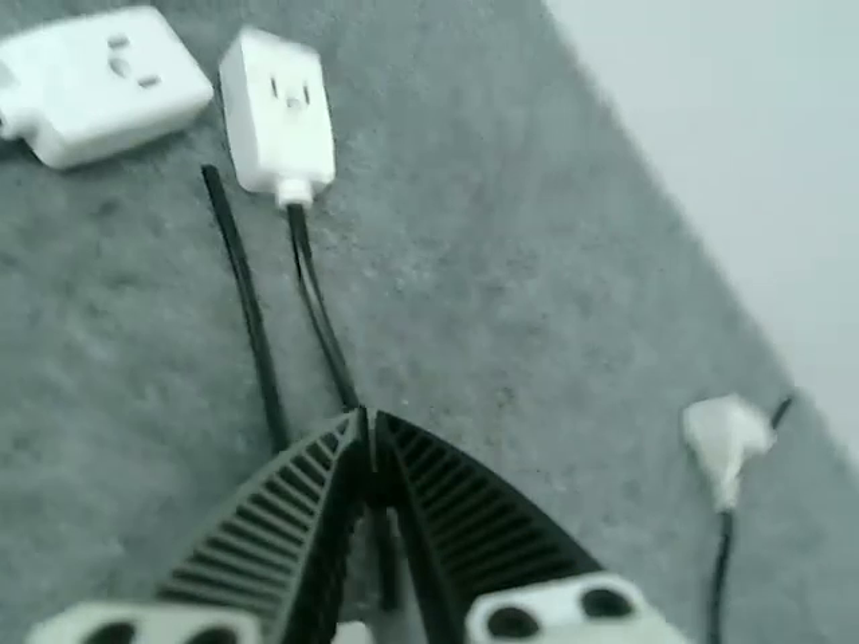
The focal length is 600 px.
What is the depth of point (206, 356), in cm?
16.6
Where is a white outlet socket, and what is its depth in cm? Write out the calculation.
Pixel: (275, 113)
Edges: (226, 122), (329, 110)
Apparent size = sqrt((329 - 226)^2 + (122 - 110)^2) = 104 px
True size: about 3.2 cm
Distance from the camera = focal length * true size / apparent size = 600 * 3.2 / 104 = 18.5 cm
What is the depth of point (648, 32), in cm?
37.0
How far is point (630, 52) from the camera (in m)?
0.381
